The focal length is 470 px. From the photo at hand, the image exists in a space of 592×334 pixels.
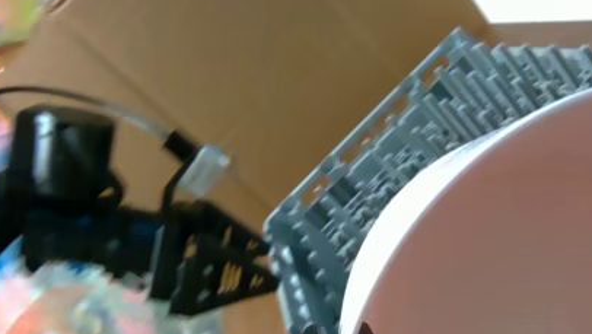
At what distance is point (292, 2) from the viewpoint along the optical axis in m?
0.92

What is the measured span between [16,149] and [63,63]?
2.048 ft

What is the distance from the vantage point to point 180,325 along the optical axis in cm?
118.4

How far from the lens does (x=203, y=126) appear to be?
96.9cm

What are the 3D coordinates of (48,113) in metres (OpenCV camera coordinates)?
(-0.182, -0.039, 0.363)

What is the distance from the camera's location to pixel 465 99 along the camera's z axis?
64.9 cm

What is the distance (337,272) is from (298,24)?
0.52m

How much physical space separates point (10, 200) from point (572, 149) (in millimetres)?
386

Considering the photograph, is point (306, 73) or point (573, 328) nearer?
point (573, 328)

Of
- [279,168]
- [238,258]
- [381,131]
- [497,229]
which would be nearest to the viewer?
[497,229]

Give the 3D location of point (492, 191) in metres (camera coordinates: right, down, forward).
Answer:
(0.048, 0.006, 0.113)

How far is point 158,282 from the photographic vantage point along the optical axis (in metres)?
0.37

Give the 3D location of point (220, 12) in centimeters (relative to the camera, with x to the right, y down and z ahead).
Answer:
(-13.9, -29.1, 91.8)

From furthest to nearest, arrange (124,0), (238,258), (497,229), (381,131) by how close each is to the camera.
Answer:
(124,0), (381,131), (238,258), (497,229)

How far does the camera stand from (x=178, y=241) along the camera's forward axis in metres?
0.39

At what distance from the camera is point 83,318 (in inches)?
45.60

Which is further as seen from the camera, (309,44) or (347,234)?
(309,44)

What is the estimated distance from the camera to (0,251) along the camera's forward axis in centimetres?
36.6

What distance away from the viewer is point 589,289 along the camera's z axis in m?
0.12

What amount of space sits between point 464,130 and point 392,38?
38.1 centimetres

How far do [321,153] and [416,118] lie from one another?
0.942 feet

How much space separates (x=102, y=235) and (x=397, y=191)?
45.0cm

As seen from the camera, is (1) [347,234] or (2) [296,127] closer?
(1) [347,234]
